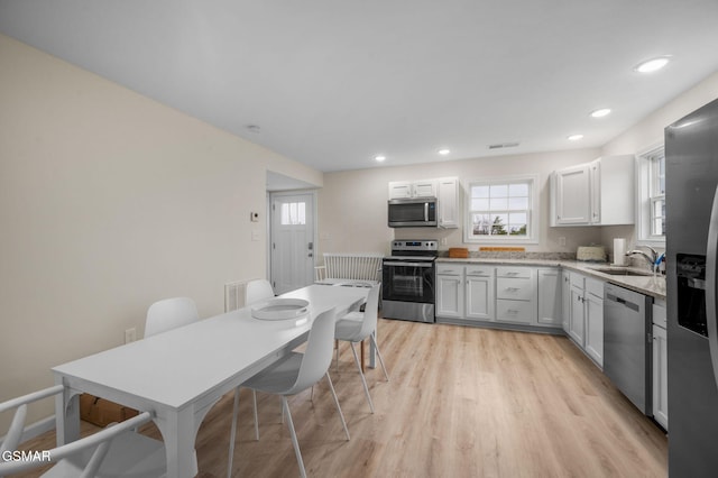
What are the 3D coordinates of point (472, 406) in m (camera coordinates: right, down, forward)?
(0.82, 1.21, 2.13)

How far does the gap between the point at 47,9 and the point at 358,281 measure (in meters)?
4.00

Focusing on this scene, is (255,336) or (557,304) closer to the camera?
(255,336)

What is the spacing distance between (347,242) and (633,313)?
3.81 m

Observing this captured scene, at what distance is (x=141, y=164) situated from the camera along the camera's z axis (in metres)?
2.39

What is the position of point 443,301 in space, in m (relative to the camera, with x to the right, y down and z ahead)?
(1.16, 0.85, 4.03)

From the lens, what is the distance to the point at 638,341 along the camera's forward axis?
6.17 feet

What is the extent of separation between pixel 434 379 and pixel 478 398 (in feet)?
1.26

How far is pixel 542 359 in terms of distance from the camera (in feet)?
9.53

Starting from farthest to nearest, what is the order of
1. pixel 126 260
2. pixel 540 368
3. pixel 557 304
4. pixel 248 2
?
pixel 557 304 → pixel 540 368 → pixel 126 260 → pixel 248 2

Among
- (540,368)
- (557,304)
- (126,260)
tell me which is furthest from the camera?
(557,304)

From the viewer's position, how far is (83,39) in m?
1.71

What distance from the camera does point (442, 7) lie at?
146 centimetres

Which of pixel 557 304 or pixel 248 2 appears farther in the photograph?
pixel 557 304

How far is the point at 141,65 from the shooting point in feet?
6.46

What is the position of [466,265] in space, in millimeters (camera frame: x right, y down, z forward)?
(1423, 350, 3912)

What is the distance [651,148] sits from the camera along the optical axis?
274 cm

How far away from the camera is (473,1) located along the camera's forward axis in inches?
56.1

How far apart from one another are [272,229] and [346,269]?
5.99 feet

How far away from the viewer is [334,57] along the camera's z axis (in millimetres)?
1887

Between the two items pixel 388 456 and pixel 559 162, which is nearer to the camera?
pixel 388 456

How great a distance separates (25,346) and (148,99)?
194 cm

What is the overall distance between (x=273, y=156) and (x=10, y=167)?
2.54 meters
